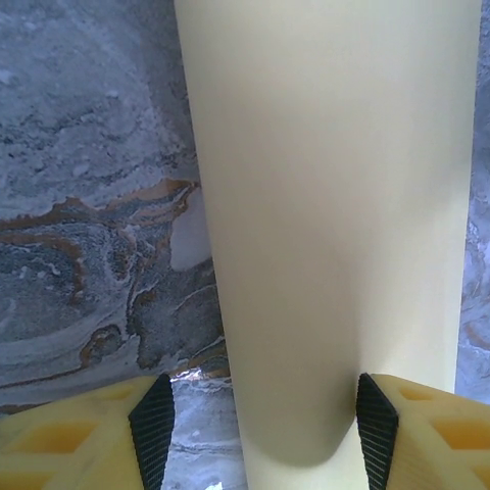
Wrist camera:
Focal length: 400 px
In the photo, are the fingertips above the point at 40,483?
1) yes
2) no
1

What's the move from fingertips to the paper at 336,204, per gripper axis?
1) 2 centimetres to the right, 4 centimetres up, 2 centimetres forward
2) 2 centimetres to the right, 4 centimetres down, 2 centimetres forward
1

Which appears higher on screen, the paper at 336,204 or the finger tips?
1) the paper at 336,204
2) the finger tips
1

